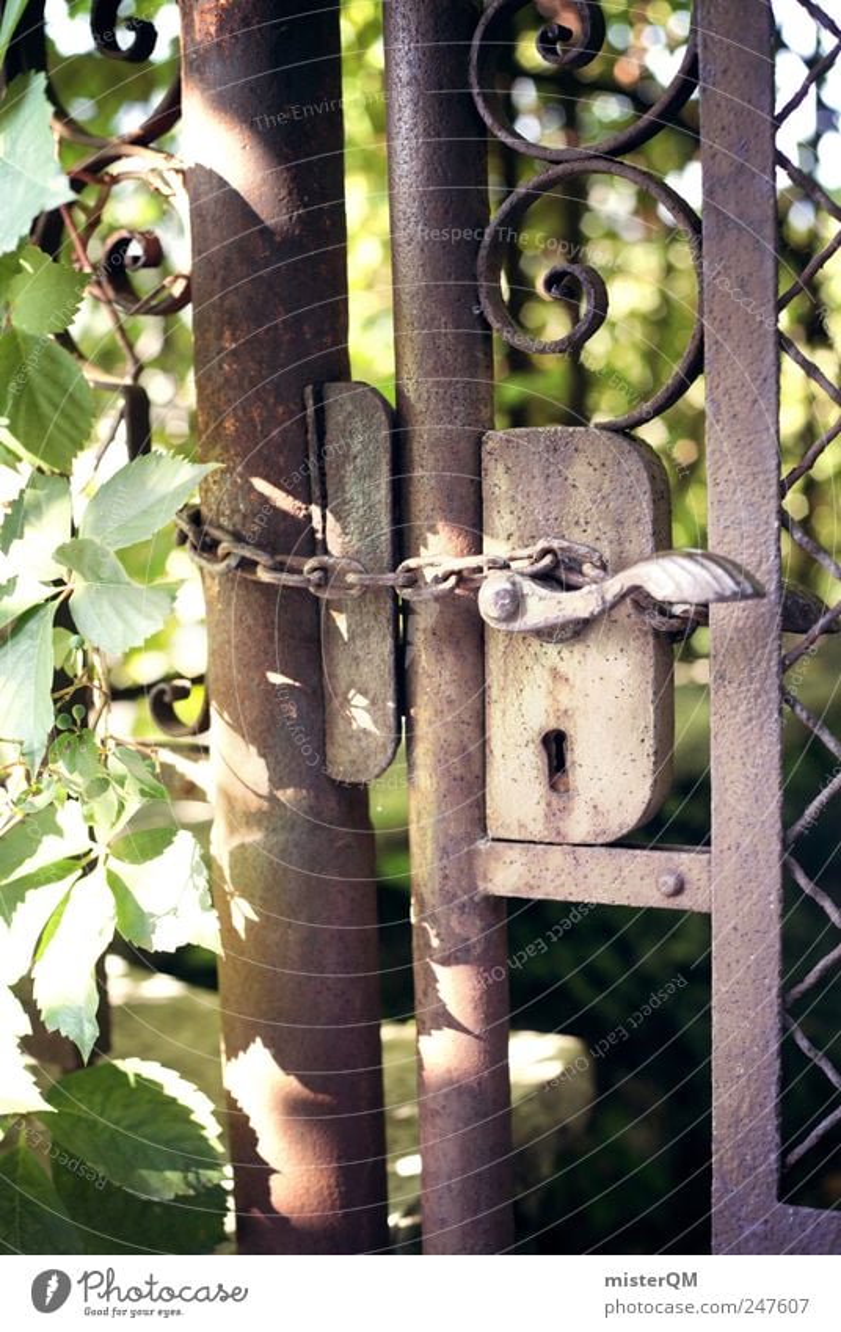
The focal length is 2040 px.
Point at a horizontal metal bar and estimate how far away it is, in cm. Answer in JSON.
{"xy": [595, 876], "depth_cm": 83.7}
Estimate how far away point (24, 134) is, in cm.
72.2
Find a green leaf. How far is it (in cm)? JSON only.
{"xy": [74, 960], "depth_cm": 84.2}
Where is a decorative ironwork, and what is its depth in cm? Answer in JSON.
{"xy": [586, 278], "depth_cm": 80.3}
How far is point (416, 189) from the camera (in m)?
0.842
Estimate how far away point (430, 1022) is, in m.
0.884
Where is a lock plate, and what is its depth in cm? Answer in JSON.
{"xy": [595, 675], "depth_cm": 82.7}
